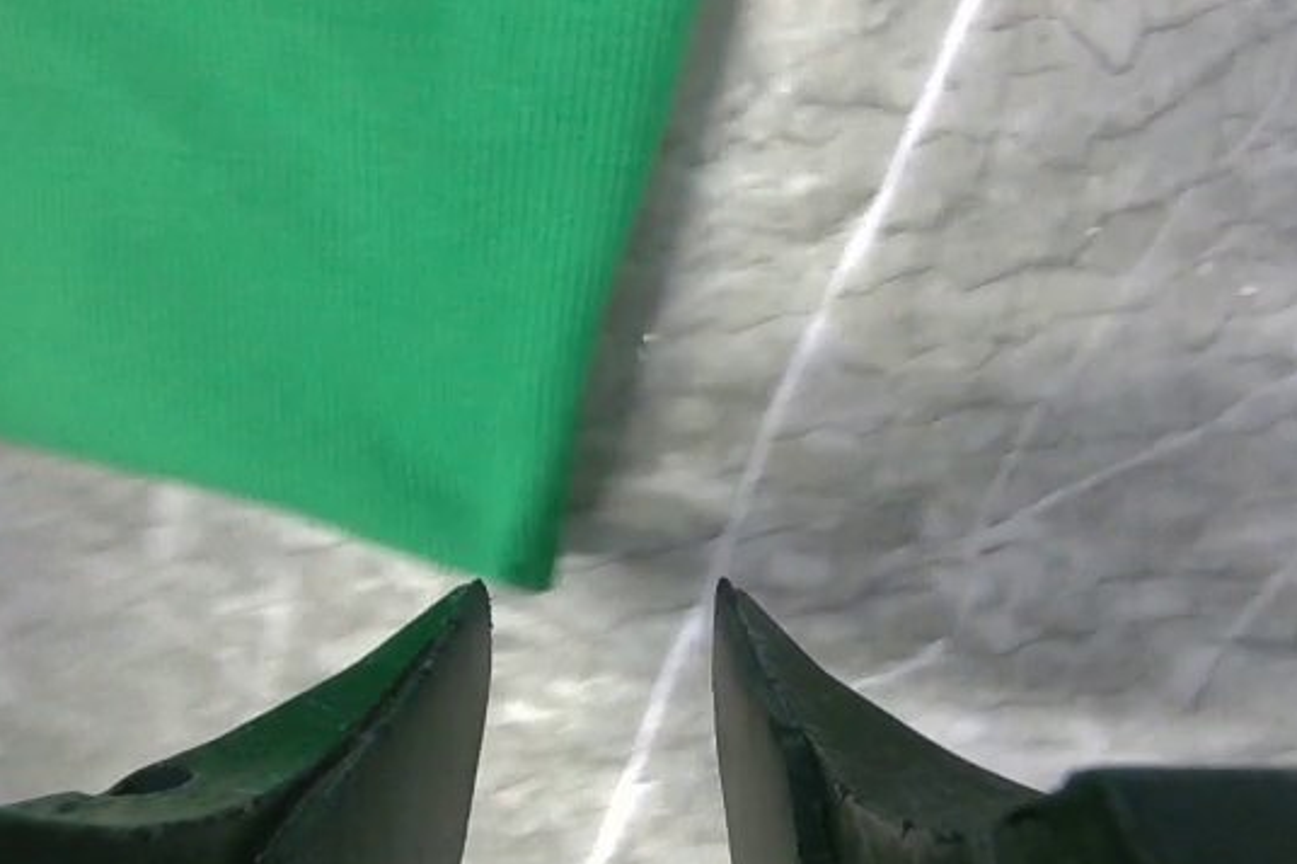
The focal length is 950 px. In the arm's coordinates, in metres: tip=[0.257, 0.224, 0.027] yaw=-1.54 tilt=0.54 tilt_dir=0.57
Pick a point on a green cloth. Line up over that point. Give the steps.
Green cloth: at (250, 206)
Spot straight below the gripper: (631, 562)
Gap right in the picture ~ -0.053 m
Gap up in the picture ~ 0.060 m
Picture right, in the arm's axes = (cos(yaw), sin(yaw)) = (cos(-1.54), sin(-1.54)) = (0.031, -1.000)
Picture up, in the arm's axes = (-sin(yaw), cos(yaw)) = (1.000, 0.031)
Move = gap right * picture right + gap up * picture up = -0.053 * (0.031, -1.000) + 0.060 * (1.000, 0.031) = (0.058, 0.055) m
Goal = tip + move = (0.257, 0.224) + (0.058, 0.055) = (0.315, 0.279) m
Distance to move = sqrt(0.058**2 + 0.055**2) = 0.080 m
Lined up before moving (within 0.02 m)? 0.080 >= 0.02, so no
